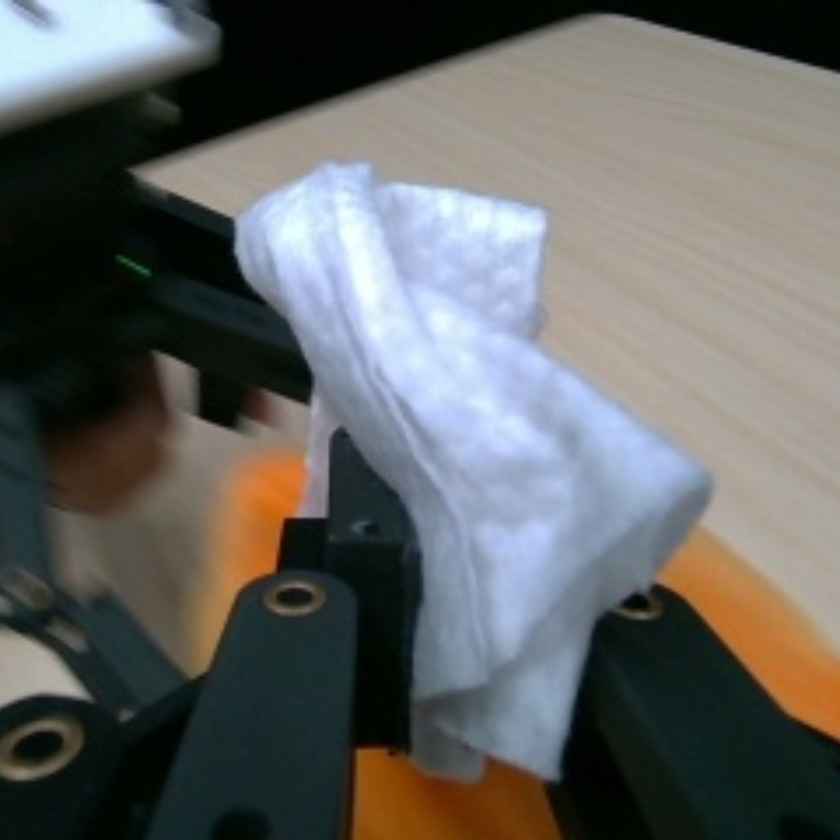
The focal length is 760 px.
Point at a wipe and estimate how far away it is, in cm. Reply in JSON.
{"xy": [551, 495], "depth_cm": 6.7}
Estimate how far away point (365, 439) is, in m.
0.082
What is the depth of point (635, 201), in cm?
40.9
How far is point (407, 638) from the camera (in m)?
0.075
